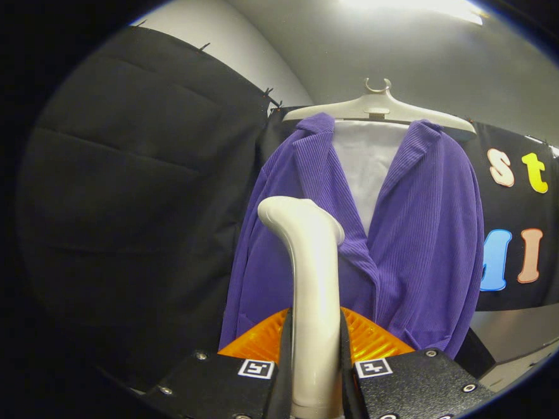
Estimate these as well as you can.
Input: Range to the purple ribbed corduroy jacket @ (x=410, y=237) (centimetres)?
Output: approximately 20.8 centimetres
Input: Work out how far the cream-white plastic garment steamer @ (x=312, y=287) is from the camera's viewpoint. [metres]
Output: approximately 0.113 metres
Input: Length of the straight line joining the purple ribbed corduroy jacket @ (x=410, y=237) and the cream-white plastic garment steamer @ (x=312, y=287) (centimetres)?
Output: approximately 16.6 centimetres
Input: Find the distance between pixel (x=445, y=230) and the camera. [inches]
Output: approximately 7.7 inches
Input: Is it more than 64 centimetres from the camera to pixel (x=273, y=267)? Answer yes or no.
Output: no
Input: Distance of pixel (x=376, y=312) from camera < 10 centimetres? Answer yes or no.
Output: no
